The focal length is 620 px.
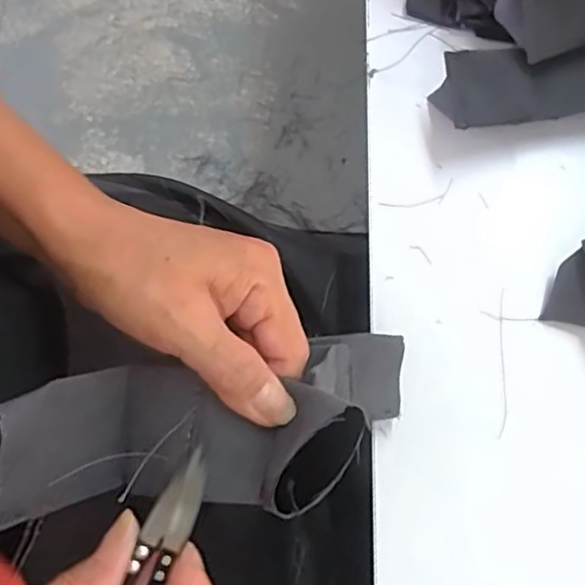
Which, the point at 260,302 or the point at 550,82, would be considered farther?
the point at 550,82

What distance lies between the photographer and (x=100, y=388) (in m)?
0.248

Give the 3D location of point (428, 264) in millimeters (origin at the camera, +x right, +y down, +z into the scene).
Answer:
(80, -17, 359)

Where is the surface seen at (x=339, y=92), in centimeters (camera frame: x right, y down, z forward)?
(9.8, -41.3, 123.9)

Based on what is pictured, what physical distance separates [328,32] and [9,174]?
1.171 m

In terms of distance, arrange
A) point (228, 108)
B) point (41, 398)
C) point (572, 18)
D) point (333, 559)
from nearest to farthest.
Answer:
point (41, 398), point (572, 18), point (333, 559), point (228, 108)

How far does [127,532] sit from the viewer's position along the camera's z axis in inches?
9.39

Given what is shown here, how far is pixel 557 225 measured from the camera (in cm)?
35.4

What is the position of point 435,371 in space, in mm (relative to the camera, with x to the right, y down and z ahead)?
(79, 42, 345)

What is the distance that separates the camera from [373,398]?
0.324 metres

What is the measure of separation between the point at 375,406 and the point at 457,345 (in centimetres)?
6.0

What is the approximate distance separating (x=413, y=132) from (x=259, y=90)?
99.7cm

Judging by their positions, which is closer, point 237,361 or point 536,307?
point 237,361

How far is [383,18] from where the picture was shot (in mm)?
401

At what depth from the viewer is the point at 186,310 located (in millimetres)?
235

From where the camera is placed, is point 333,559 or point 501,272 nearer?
point 501,272

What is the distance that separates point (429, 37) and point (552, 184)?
129mm

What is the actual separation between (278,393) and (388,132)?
0.664ft

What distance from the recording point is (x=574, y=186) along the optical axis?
0.357m

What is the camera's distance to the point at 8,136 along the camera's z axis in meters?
0.274

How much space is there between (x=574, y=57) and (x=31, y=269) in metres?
0.321

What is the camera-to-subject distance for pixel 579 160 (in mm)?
358

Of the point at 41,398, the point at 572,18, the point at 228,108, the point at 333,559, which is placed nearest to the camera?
the point at 41,398
